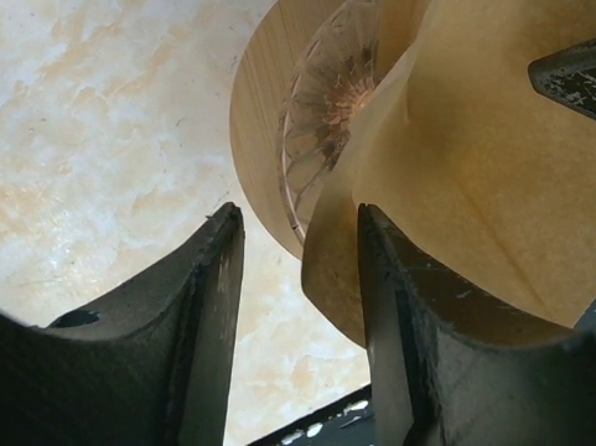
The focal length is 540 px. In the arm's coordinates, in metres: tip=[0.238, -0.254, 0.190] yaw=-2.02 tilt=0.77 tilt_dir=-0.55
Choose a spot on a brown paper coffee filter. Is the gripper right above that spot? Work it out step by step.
Brown paper coffee filter: pixel (519, 191)
Going straight down, the gripper lands at: (299, 218)
Error right in the picture ≈ 0.067 m
Error up in the picture ≈ 0.007 m
Picture right, in the arm's axes = (cos(yaw), sin(yaw)) = (cos(-2.02), sin(-2.02)) = (-0.434, -0.901)
Picture up, in the arm's axes = (-sin(yaw), cos(yaw)) = (0.901, -0.434)
Move = error right × picture right + error up × picture up = 0.067 × (-0.434, -0.901) + 0.007 × (0.901, -0.434) = (-0.023, -0.063) m
Target = tip + move = (0.238, -0.254) + (-0.023, -0.063) = (0.215, -0.317) m
Distance to move = √((-0.023)² + (-0.063)²) = 0.067 m
Lined up (within 0.02 m)? 0.067 ≥ 0.02, so no
